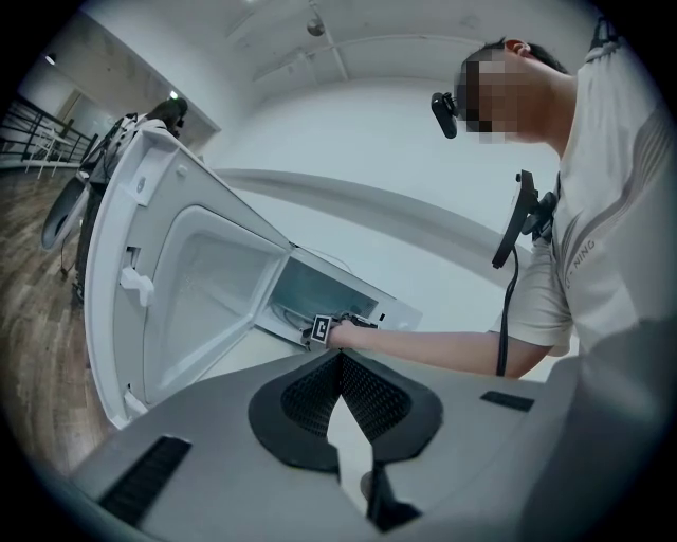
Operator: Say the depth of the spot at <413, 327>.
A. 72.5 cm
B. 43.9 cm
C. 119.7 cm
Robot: B
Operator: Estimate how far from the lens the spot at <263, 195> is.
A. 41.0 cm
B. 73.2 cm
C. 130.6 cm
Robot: C
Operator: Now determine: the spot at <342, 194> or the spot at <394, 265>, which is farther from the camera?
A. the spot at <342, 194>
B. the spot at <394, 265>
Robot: A
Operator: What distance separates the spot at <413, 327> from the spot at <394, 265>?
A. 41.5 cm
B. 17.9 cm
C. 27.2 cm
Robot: A
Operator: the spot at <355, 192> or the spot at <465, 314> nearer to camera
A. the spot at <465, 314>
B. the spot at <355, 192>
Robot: A
